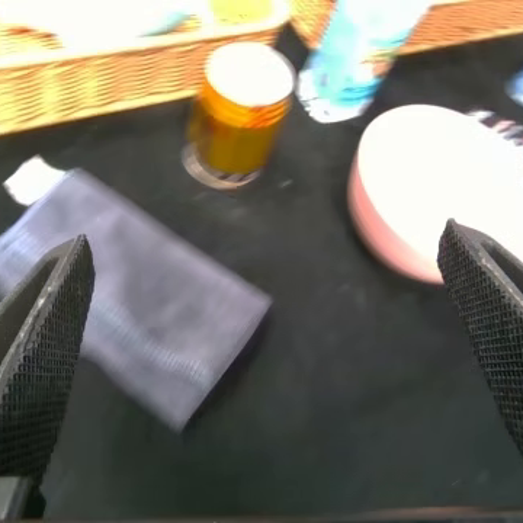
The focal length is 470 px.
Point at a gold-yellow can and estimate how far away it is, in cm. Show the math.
Pixel: (244, 93)
Edges: (216, 186), (260, 44)
Size in the image = √((260 - 216)² + (186 - 44)²) = 149 px
Real size ≈ 10.9 cm
Depth = focal length × real size / size in the image = 470 × 10.9 / 149 = 34.4 cm
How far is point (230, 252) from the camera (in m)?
0.355
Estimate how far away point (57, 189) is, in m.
0.312
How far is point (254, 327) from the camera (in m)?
0.307
